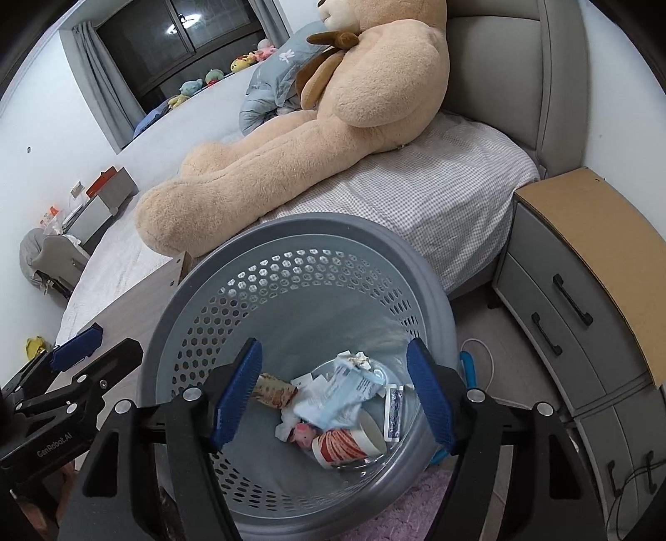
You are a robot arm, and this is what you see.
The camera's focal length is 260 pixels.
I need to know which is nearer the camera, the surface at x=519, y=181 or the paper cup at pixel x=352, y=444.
The paper cup at pixel x=352, y=444.
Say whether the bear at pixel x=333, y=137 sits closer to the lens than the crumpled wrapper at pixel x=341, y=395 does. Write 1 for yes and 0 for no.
0
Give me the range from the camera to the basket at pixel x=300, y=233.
24.0 cm.
